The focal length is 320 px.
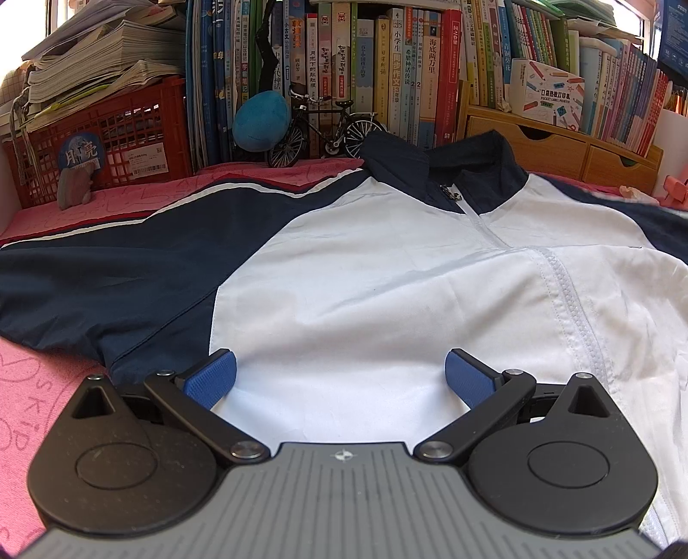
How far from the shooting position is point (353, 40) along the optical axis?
13.35 inches

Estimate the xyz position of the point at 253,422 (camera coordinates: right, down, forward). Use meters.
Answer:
(-0.038, 0.061, 0.122)

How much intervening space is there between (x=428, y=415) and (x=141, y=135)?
1.433 ft

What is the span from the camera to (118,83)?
0.733ft

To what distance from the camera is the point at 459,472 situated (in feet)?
0.172

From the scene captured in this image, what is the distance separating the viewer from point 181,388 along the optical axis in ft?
0.291

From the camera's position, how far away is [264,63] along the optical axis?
319mm

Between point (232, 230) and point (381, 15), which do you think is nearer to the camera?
point (232, 230)

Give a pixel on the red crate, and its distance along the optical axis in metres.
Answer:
(108, 138), 0.320 metres

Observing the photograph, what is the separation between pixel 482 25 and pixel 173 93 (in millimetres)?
448

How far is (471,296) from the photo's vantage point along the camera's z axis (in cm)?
17.1

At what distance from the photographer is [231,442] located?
0.206 ft

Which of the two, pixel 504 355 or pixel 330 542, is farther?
pixel 504 355

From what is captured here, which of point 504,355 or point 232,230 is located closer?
point 504,355

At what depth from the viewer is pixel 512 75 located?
380 mm

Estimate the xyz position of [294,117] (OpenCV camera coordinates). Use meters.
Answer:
(-0.063, -0.205, 0.370)

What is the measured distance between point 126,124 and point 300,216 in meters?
0.302

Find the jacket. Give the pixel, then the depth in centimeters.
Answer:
(387, 267), 20.5 centimeters

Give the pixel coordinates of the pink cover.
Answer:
(30, 400)

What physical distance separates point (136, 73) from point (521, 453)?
15.10 inches
